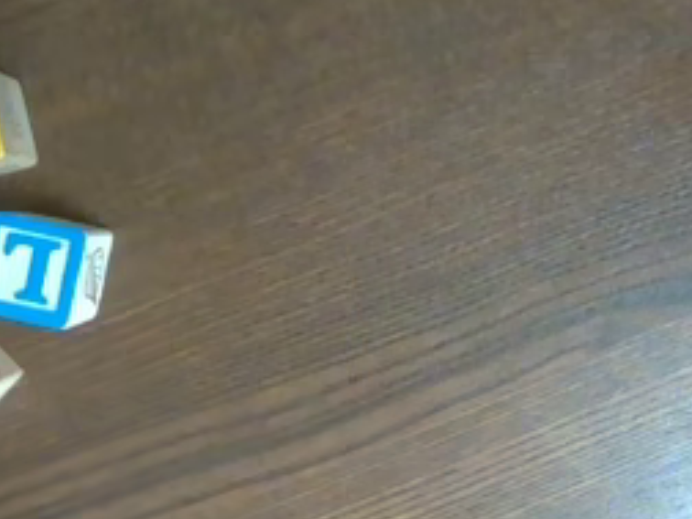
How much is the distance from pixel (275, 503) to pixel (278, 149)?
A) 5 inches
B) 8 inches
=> A
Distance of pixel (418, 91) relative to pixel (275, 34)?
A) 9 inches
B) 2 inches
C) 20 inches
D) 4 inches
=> B
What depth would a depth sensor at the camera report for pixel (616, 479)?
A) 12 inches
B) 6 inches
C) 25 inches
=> A
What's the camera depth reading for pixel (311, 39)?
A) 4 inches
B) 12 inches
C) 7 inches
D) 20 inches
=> B
